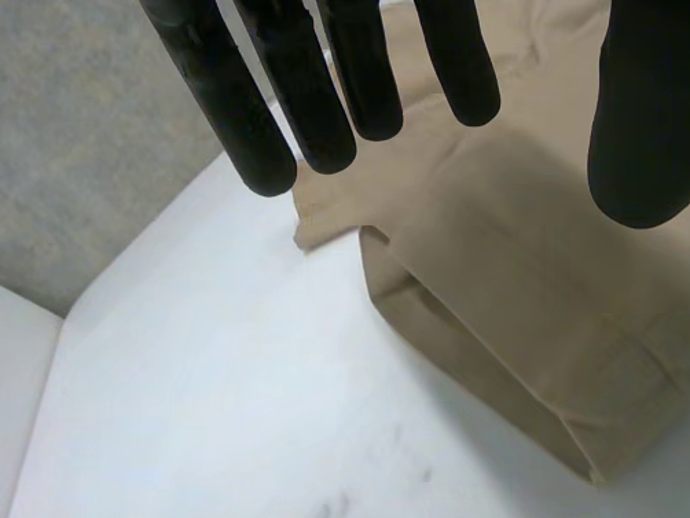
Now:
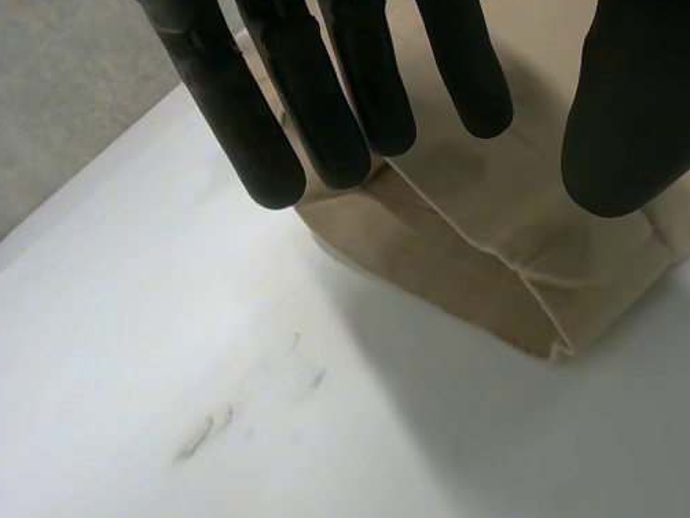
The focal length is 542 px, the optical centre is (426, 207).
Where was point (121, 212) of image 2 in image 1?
[200, 278]
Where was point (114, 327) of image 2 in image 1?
[216, 403]
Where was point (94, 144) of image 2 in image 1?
[159, 201]
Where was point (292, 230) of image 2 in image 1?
[378, 316]
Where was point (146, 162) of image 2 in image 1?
[216, 225]
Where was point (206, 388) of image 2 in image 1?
[319, 474]
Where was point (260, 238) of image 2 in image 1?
[347, 322]
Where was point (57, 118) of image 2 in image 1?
[125, 179]
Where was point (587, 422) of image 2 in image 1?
out of view
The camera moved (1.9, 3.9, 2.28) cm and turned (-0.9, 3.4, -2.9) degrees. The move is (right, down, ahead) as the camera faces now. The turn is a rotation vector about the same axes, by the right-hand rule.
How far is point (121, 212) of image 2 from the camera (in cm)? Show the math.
Match in image 1: (200, 278)
Lens distortion: small
With the camera's turn undone = (200, 278) rotated by (0.9, -3.4, 2.9) degrees = (158, 259)
Disparity in y = 259 − 212 = 47 px
Pixels from centre = 259 − 207 = 52 px
Depth = (focal length × move down − pixels from centre × move ahead) / disparity = (542 × 3.9 − 52 × 2.28) / 47 = (2113.8 − 118.56) / 47 = 1995.24 / 47 = 42.5 cm
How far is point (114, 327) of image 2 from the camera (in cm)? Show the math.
Match in image 1: (216, 403)
Lens distortion: small
With the camera's turn undone = (216, 403) rotated by (0.9, -3.4, 2.9) degrees = (170, 386)
Disparity in y = 386 − 327 = 59 px
Pixels from centre = 386 − 207 = 179 px
Depth = (focal length × move down − pixels from centre × move ahead) / disparity = (542 × 3.9 − 179 × 2.28) / 59 = (2113.8 − 408.12) / 59 = 1705.68 / 59 = 28.9 cm
